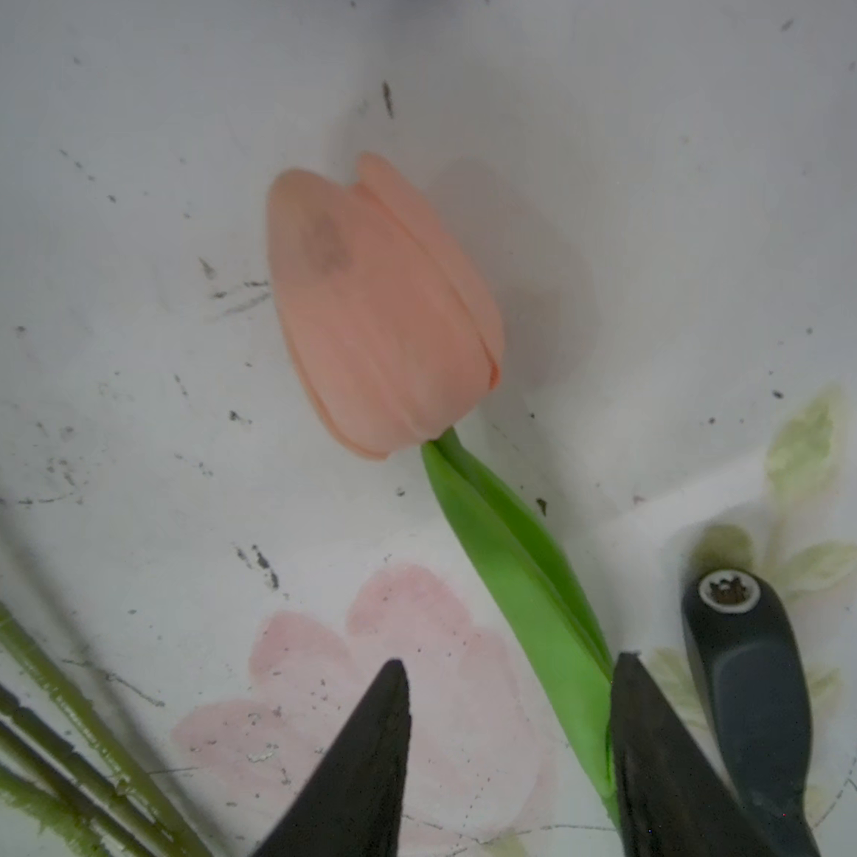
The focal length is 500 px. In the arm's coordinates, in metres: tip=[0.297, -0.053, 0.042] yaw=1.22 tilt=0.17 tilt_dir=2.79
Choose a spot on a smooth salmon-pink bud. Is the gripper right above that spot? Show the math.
Smooth salmon-pink bud: at (389, 317)
Spot straight below the gripper: (506, 629)
Error right in the image ≈ -0.018 m
Error up in the image ≈ 0.067 m
Image right, in the arm's axes = (cos(yaw), sin(yaw)) = (cos(1.22), sin(1.22)) = (0.344, 0.939)
Image up, in the arm's axes = (-sin(yaw), cos(yaw)) = (-0.939, 0.344)
Move = error right × image right + error up × image up = -0.018 × (0.344, 0.939) + 0.067 × (-0.939, 0.344) = (-0.069, 0.006) m
Target = tip + move = (0.297, -0.053) + (-0.069, 0.006) = (0.228, -0.047) m
Distance to move = √((-0.069)² + 0.006²) = 0.069 m
Lined up (within 0.02 m)? 0.069 ≥ 0.02, so no
